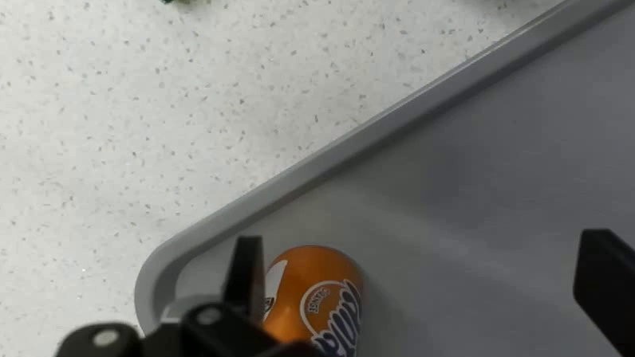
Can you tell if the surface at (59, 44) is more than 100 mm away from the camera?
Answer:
Yes
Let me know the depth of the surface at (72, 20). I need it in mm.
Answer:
292
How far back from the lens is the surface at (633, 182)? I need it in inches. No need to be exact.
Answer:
12
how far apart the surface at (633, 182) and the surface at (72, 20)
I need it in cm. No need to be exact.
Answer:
29
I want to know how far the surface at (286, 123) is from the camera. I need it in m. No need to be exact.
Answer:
0.30
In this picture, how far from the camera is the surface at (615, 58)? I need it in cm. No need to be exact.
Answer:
27
